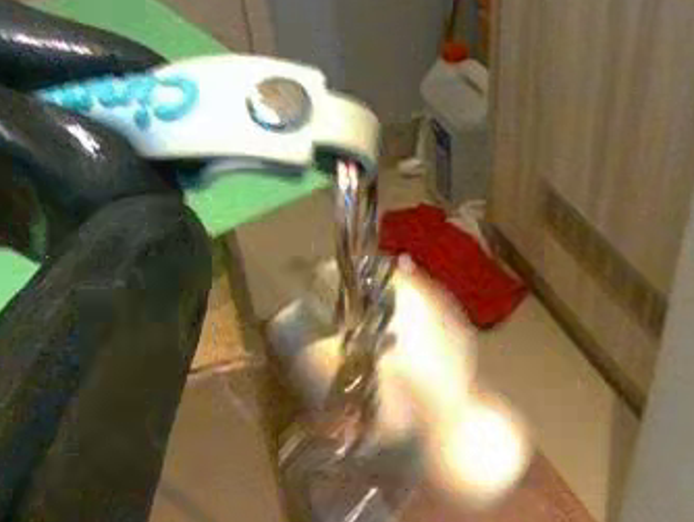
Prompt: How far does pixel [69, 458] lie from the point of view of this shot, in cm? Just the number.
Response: 6.9

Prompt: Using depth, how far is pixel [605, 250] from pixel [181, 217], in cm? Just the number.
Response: 87.2

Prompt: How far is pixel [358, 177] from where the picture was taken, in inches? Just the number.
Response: 4.4

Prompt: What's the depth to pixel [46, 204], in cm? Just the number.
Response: 10.9

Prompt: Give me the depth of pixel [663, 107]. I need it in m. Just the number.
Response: 0.747

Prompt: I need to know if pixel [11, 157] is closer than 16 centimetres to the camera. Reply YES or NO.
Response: YES

